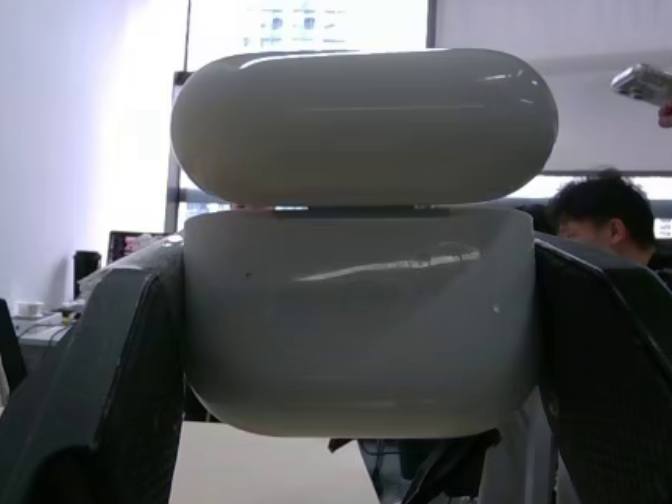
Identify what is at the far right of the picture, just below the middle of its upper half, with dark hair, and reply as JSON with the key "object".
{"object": "person"}
Is the point at x=448, y=236 less than 40 mm away from where the picture was taken?
No
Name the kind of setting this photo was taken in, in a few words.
an indoor office or workspace
Please report the distance between the lens and the case seen at x=362, y=291. [mm]
87
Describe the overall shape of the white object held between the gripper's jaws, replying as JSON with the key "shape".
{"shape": "rounded rectangle"}
